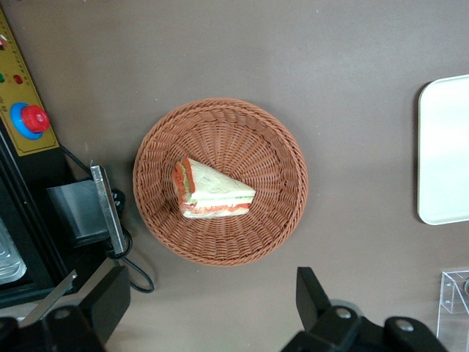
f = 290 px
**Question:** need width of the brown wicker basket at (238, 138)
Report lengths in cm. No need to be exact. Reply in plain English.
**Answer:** Around 29 centimeters across.

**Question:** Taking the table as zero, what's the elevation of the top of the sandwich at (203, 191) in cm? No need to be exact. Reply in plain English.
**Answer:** It reaches 13 centimeters.

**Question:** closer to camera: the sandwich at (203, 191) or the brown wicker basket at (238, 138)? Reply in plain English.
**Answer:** I'd say the sandwich.

